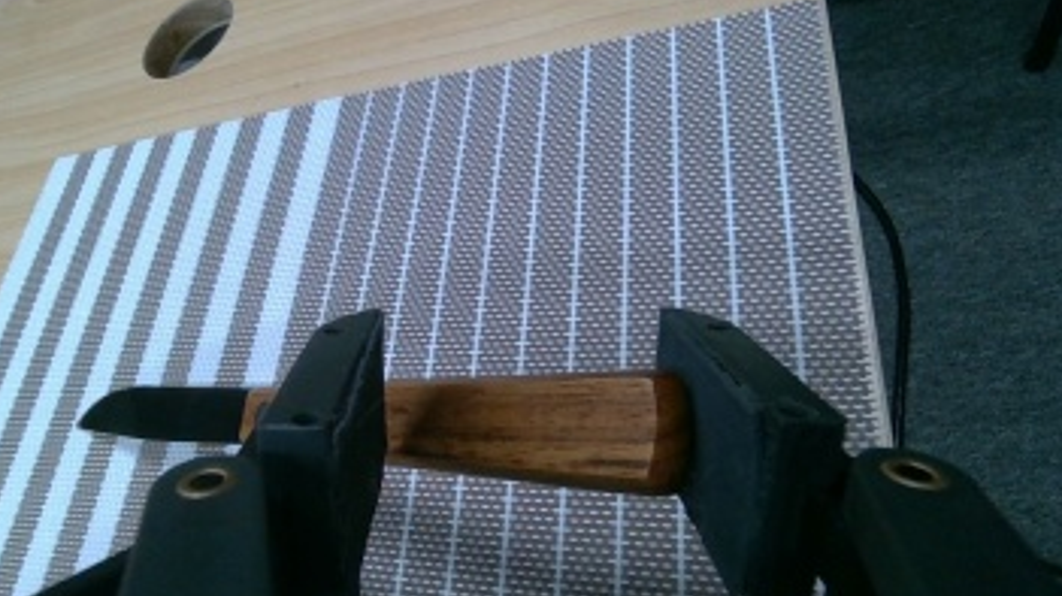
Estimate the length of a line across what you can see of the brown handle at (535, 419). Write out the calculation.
Actual span ≈ 1.4 cm
Endpoints: (535, 379), (535, 479)
Span in pixels = 479 − 379 = 100 px
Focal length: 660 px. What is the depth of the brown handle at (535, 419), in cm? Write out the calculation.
Distance = focal length × actual span / span in pixels = 660 × 1.4 / 100 = 9.2 cm
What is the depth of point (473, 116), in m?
0.209
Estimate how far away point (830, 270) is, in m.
0.148
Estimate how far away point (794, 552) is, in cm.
7.3
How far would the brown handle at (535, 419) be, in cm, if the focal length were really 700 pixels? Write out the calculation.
Distance = focal length × actual span / span in pixels = 700 × 1.4 / 100 = 9.8 cm
